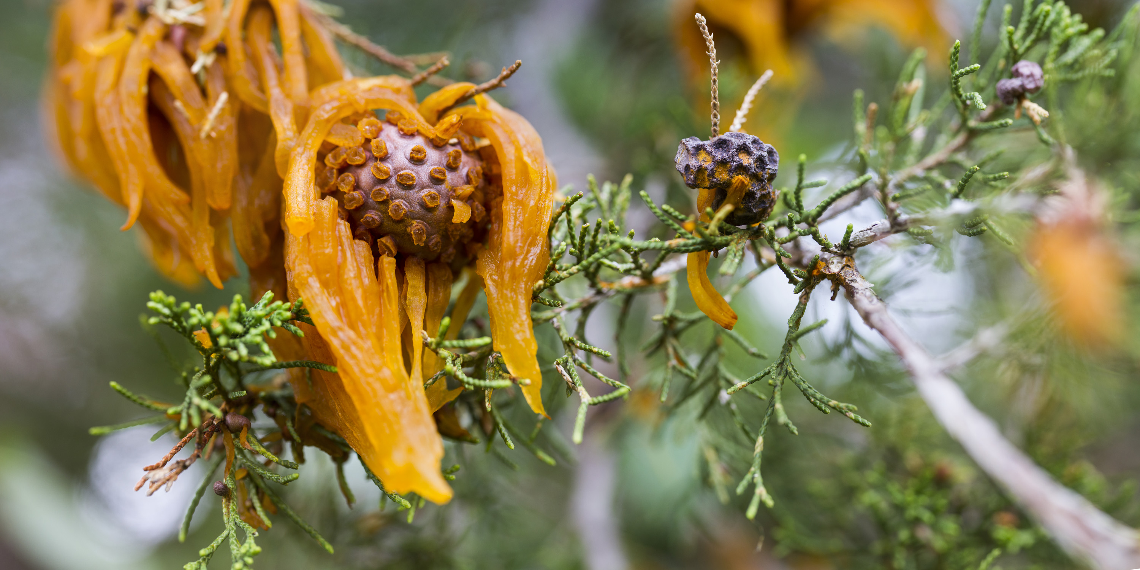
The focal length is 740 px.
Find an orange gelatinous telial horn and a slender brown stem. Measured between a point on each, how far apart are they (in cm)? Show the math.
Orange gelatinous telial horn: at (513, 235), depth ~ 7.1 cm
Slender brown stem: at (713, 73), depth ~ 6.9 cm
Offset in the image plane ~ 2.4 cm
Depth offset = 7.1 - 6.9 = 0.2 cm
Total distance = sqrt(offset in the image plane**2 + depth offset**2) = sqrt(2.4**2 + 0.2**2) = 2.4 cm
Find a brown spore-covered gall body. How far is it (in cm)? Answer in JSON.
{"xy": [407, 188], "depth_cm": 7.2}
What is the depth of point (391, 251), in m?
0.072
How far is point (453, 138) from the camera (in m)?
0.076
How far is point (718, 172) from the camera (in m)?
0.068
